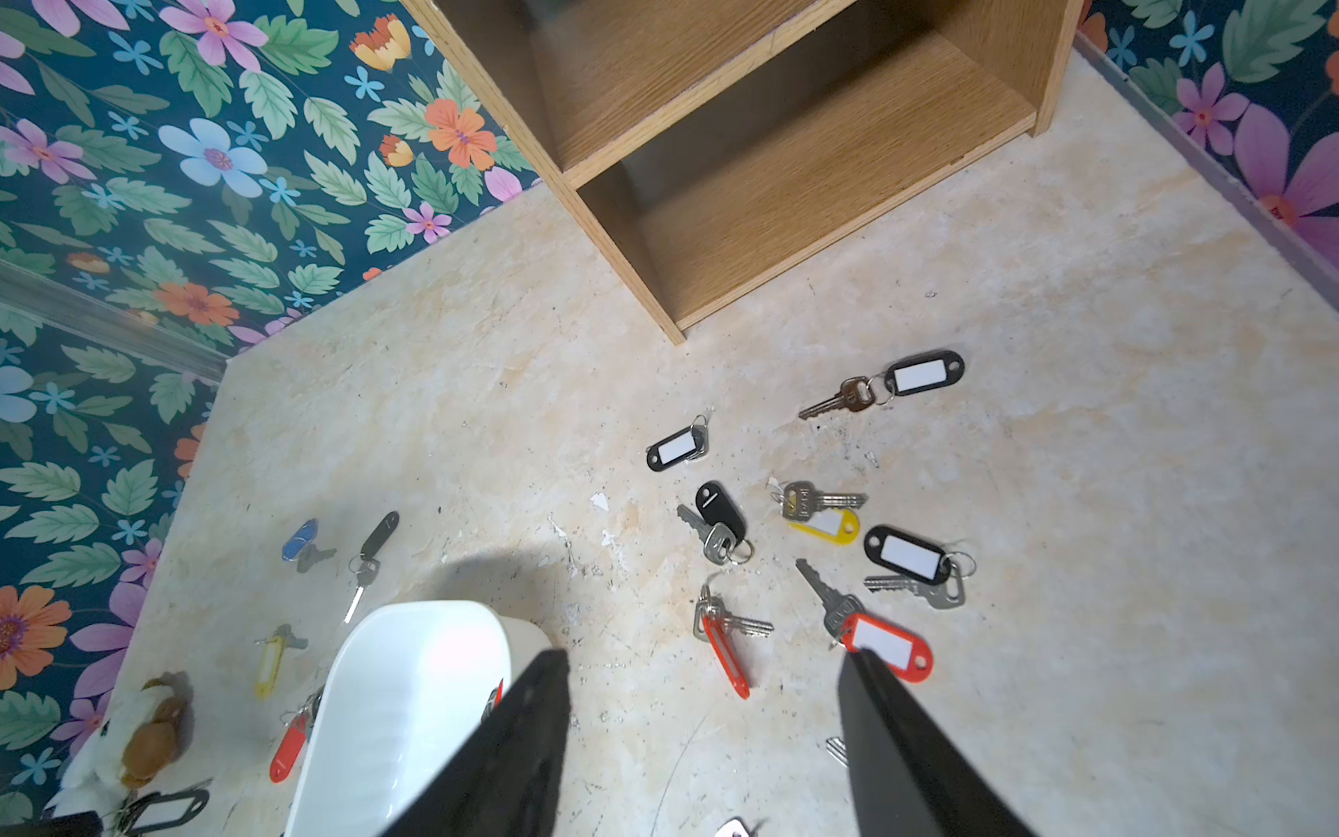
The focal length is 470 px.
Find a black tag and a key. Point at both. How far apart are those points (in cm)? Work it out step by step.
Black tag: at (718, 510), depth ≈ 33.1 cm
Key: at (858, 396), depth ≈ 32.5 cm
Gap across the image ≈ 12.1 cm
Depth gap = 33.1 - 32.5 = 0.6 cm
Distance = √(gap across the image² + depth gap²) = √(12.1² + 0.6²) = 12.1 cm
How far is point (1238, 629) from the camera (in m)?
0.216
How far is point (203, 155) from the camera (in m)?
0.522
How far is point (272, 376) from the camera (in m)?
0.677
